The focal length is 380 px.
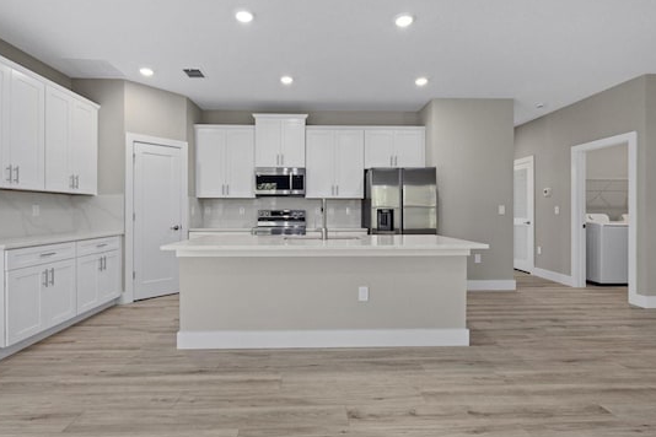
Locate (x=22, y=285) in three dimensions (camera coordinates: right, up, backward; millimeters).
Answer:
(-2434, -533, -2959)

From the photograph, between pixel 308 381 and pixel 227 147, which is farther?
pixel 227 147

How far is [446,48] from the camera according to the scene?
12.4ft

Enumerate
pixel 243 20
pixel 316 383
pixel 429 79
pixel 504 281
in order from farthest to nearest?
pixel 504 281, pixel 429 79, pixel 243 20, pixel 316 383

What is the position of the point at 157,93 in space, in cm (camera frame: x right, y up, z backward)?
(-227, 166, -499)

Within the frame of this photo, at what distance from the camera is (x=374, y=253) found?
315cm

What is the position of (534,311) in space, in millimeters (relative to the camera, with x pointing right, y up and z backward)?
(2334, -1049, -4382)

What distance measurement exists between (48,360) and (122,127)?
2905mm

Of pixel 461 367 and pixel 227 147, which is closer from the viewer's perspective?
pixel 461 367

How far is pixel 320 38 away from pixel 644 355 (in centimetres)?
379

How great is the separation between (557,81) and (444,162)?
5.39ft

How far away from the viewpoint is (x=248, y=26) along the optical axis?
10.9 ft

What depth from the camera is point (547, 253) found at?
6.47 meters

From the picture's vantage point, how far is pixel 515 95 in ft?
17.4

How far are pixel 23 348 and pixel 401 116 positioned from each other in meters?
5.51

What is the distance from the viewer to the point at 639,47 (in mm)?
3808

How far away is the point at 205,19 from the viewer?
317cm

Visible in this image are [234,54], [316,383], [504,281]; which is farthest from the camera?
[504,281]

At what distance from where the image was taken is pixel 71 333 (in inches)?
139

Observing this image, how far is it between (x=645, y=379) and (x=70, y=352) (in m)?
4.23

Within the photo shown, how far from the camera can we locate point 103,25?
128 inches

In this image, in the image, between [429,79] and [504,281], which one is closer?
[429,79]

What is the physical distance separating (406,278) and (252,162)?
333 cm
